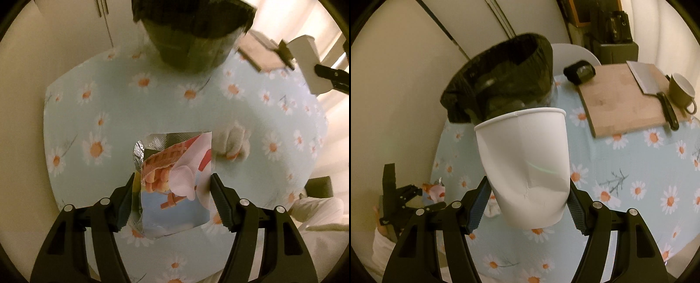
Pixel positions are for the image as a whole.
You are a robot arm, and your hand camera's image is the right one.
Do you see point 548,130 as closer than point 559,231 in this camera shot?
Yes

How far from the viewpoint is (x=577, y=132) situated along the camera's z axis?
0.955 feet

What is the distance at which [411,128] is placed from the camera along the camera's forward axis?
415 mm

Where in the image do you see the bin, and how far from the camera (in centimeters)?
[504,76], 17.3 centimeters

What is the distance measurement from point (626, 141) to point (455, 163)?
1.620ft

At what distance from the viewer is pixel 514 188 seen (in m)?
0.09

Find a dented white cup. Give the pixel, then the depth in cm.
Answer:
(525, 165), 8.4 cm

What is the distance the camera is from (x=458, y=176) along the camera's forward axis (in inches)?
14.89

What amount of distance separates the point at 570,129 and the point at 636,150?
16.4 cm

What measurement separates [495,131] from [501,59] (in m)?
0.36

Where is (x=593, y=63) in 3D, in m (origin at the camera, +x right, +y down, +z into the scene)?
(0.240, -0.281, 0.360)

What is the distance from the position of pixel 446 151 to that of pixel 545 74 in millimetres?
448

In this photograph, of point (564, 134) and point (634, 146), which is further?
point (634, 146)

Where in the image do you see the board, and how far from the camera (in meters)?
(623, 95), 0.259 meters

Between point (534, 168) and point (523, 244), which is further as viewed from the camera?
point (523, 244)

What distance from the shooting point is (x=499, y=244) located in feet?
0.80

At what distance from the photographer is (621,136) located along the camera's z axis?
9.57 inches

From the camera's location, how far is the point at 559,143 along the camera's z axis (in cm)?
8.6

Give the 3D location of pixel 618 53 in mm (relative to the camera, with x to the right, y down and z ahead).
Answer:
(613, -598, 562)

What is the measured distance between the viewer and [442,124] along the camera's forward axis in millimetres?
582
